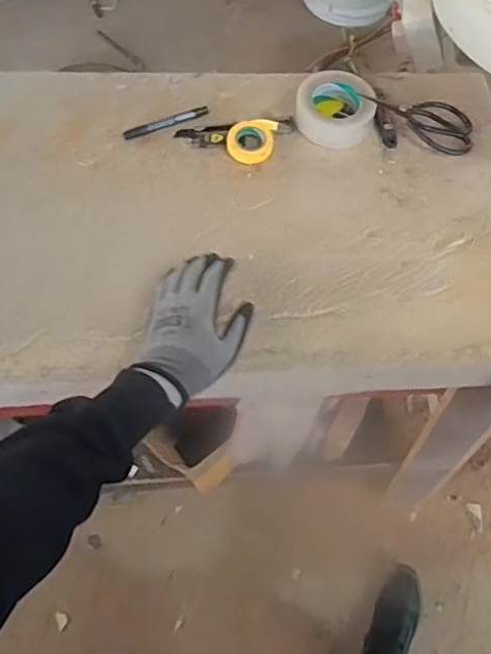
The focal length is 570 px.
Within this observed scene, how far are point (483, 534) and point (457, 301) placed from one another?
104.6 cm

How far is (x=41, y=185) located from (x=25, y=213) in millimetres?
54

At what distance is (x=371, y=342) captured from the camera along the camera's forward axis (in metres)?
0.701

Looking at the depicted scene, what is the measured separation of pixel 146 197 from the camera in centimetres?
81.5

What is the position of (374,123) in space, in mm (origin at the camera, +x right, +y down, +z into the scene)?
(199, -316, 832)

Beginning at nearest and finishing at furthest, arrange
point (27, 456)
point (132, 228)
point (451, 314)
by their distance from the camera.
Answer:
point (27, 456) < point (451, 314) < point (132, 228)

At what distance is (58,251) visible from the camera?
2.582 feet

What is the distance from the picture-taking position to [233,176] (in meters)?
0.813

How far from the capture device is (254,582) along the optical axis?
1.523 metres

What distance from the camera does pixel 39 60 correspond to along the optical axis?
2.164m

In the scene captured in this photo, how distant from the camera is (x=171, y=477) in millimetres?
1299

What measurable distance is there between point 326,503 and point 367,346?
3.052 feet

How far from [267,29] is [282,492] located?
182.7 cm

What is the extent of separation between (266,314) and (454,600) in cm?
111.2

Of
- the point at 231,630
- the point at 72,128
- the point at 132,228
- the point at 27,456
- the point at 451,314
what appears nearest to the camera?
the point at 27,456

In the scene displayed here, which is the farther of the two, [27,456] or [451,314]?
[451,314]

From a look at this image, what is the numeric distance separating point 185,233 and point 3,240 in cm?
23.1

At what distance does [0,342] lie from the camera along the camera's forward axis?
2.418 feet

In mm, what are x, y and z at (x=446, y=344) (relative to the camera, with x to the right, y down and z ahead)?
(247, 20, 694)

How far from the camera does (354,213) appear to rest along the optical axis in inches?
30.56

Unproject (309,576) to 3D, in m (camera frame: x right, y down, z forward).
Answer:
(0.168, 0.563, 1.514)

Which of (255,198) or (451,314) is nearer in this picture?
(451,314)

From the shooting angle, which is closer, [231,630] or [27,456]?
[27,456]
